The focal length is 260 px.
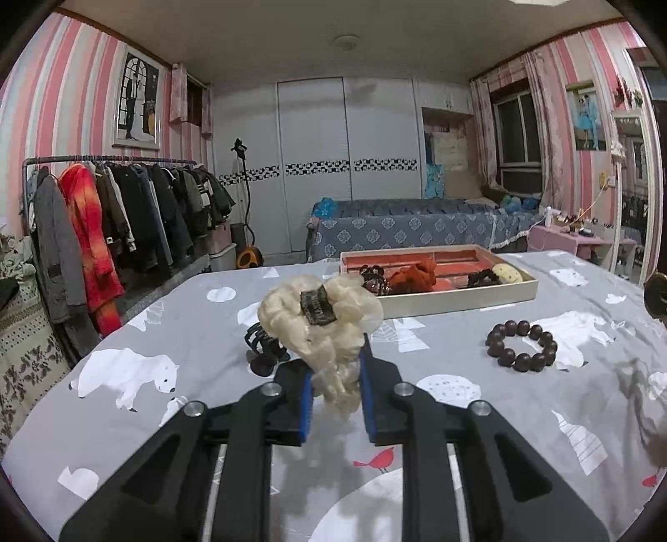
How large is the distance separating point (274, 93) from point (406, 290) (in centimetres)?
369.4

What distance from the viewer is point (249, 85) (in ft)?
9.182

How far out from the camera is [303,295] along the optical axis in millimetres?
108

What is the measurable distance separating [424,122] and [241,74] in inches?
107.69

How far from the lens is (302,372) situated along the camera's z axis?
0.292 ft

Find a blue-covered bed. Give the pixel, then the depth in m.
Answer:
(417,229), 1.565 m

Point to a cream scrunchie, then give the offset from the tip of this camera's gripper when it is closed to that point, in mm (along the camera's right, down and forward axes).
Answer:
(321, 321), offset (-5, -15, -26)

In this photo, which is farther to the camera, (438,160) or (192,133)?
(438,160)

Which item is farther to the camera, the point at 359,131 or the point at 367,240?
the point at 359,131

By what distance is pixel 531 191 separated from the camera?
232.5 centimetres

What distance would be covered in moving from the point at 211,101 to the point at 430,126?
3.228 m

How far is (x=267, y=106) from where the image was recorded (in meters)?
2.945

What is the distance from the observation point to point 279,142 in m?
3.152

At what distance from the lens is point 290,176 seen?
331.7 centimetres

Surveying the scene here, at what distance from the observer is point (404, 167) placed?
10.825ft

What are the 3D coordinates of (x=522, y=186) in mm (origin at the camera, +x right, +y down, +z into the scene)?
(2425, -1122, 2492)

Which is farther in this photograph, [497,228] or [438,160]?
[438,160]

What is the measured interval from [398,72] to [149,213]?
360.9cm

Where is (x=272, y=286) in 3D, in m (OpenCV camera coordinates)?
(-0.117, 0.024, 0.484)

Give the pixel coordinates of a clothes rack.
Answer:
(104, 216)
